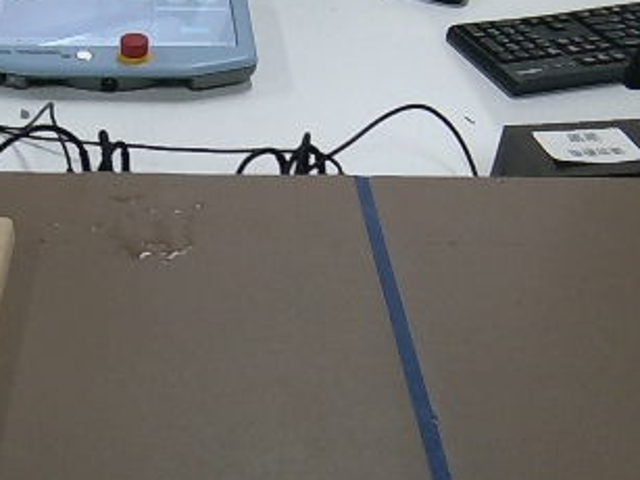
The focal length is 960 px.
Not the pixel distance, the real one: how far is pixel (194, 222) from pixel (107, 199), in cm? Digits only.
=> 6.2
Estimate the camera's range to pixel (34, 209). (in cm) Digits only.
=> 61.3
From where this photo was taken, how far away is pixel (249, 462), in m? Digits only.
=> 0.472
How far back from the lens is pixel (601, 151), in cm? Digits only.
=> 81.6
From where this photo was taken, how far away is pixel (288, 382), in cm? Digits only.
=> 52.0
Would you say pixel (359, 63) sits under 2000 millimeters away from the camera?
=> Yes.
